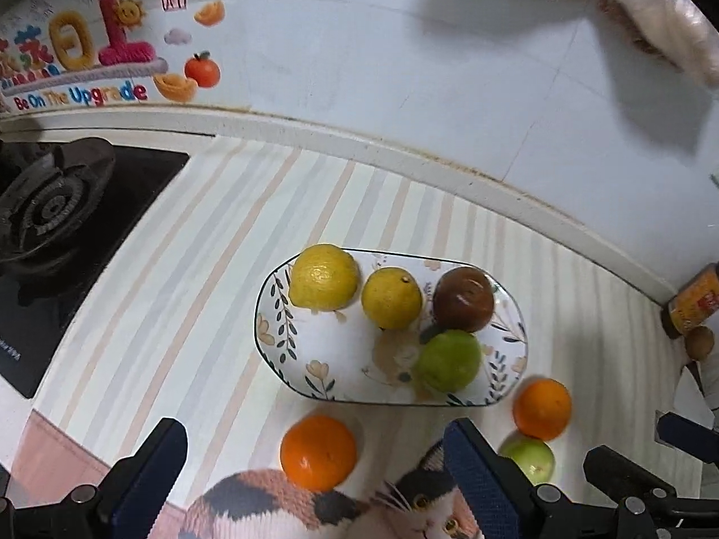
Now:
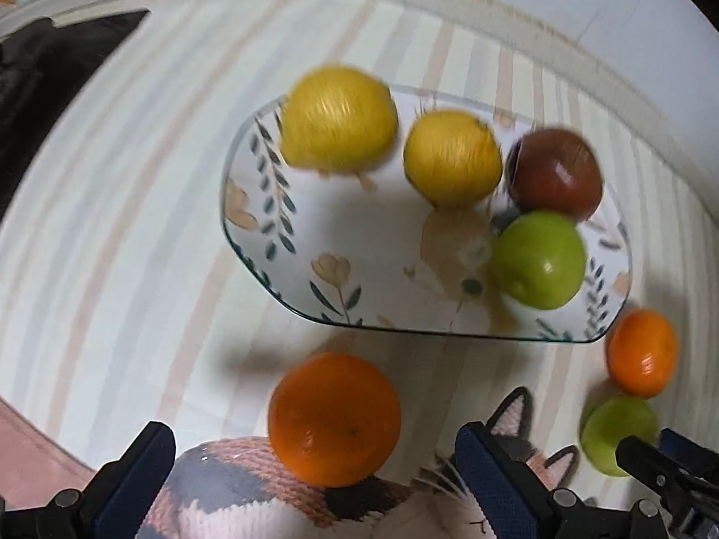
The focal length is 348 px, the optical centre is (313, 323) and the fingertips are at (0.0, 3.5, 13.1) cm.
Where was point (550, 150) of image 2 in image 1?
[456, 286]
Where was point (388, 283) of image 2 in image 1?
[351, 377]
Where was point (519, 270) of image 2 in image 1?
[430, 365]
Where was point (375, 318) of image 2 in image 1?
[343, 396]
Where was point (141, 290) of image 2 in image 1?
[196, 378]
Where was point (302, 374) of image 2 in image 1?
[299, 425]
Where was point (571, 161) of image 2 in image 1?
[469, 293]
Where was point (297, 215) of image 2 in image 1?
[298, 336]
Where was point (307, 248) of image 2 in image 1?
[304, 357]
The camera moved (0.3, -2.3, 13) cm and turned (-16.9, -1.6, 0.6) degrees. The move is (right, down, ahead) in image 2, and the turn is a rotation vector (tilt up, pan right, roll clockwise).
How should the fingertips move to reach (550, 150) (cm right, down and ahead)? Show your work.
Same point in image 1: (456, 286)
Lens distortion: too large to triangulate
Depth ≈ 14.5 cm
Right of the camera ≈ 13.5 cm
Down from the camera ≈ -9.9 cm
Offset = (right, down, depth) - fingertips = (13.5, -9.9, 14.5) - (0.0, 3.5, 13.1) = (13.5, -13.4, 1.4) cm
Is that point where the fingertips would close? no
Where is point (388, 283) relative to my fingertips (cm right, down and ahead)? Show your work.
Same point in image 1: (351, 377)
Lens distortion: small
Corrected for the turn = (351, 377) rotated by (16.9, 1.6, -0.6) degrees = (361, 273)
Parallax in x = 361 - 388 = -27 px
Pixels from centre = 361 - 313 = 48 px
Depth = (focal length * move right - pixels from centre * move ahead) / parallax = (348 * 0.3 - 48 * 13) / (-27) = (104.4 - 624) / (-27) = -519.6 / (-27) = 19.2 cm
Right of the camera ≈ 4.3 cm
Down from the camera ≈ -2.3 cm
Offset = (right, down, depth) - fingertips = (4.3, -2.3, 19.2) - (0.0, 3.5, 13.1) = (4.3, -5.8, 6.1) cm
Is that point where the fingertips would close? no
